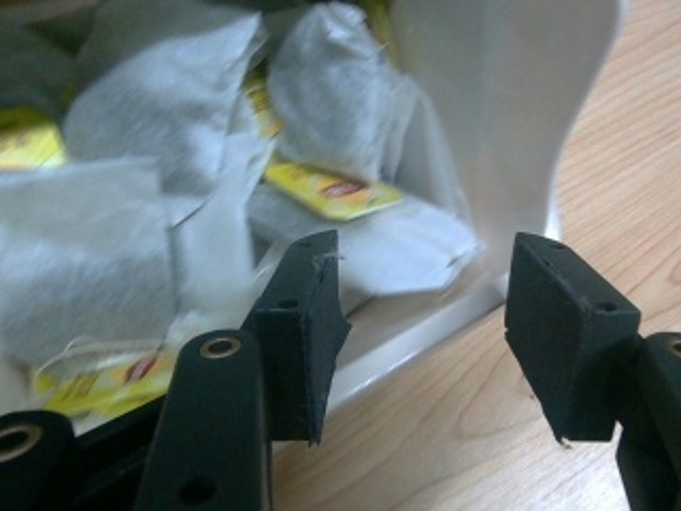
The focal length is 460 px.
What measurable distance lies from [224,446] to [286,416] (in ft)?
0.075

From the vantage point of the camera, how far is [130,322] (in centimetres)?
12.2

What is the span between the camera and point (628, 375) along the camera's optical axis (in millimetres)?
69

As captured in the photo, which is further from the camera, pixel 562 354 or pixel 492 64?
pixel 492 64

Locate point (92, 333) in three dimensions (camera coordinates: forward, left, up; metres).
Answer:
(0.120, 0.061, -0.019)

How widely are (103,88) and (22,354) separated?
6.7 cm

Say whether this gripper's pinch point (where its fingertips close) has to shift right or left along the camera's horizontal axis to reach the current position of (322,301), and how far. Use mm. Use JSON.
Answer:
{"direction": "left", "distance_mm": 23}

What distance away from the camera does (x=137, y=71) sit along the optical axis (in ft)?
0.378

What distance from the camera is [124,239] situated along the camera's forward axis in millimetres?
116

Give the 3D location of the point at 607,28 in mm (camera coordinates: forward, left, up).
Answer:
(83, -51, 43)

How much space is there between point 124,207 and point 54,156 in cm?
3.0

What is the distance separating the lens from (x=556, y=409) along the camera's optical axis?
76 mm

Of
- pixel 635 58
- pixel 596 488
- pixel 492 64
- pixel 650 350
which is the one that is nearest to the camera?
pixel 650 350

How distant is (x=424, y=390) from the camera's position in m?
0.156

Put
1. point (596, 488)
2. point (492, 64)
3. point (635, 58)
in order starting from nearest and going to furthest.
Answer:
point (492, 64), point (596, 488), point (635, 58)

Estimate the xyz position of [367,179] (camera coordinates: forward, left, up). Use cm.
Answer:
(13.2, -0.8, 2.1)

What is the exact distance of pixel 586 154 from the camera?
0.721 ft

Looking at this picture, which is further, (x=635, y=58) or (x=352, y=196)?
(x=635, y=58)

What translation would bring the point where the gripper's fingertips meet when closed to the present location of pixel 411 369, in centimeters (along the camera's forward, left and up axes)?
(4.8, -0.5, -3.2)

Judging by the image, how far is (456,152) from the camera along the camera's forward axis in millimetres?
135

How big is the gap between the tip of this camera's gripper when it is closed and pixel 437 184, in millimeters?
40

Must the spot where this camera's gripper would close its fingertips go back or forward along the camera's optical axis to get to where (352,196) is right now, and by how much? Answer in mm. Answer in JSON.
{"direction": "forward", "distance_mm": 19}

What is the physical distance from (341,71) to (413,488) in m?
0.125

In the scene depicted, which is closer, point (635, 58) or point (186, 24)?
point (186, 24)

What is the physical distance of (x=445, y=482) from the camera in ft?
0.465

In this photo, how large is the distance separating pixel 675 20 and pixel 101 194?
36.5 centimetres

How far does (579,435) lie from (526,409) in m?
0.086
